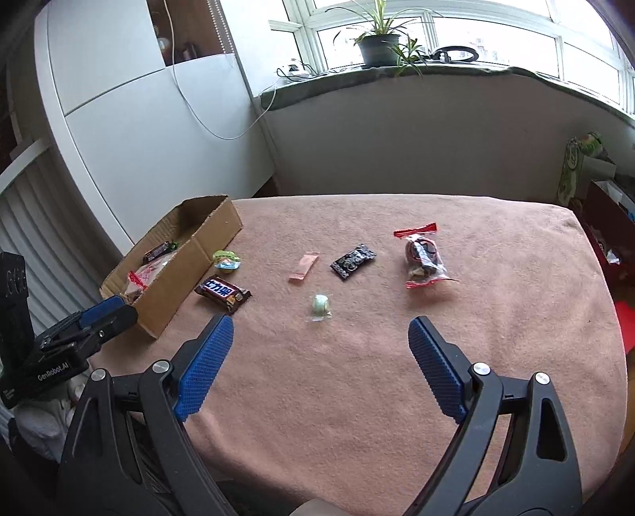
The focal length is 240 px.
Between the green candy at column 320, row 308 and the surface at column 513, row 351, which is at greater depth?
green candy at column 320, row 308
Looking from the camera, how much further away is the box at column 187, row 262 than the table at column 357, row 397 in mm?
136
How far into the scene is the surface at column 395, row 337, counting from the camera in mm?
204
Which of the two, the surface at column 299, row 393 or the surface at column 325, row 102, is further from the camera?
surface at column 325, row 102
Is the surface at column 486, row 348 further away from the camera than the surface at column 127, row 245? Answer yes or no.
No
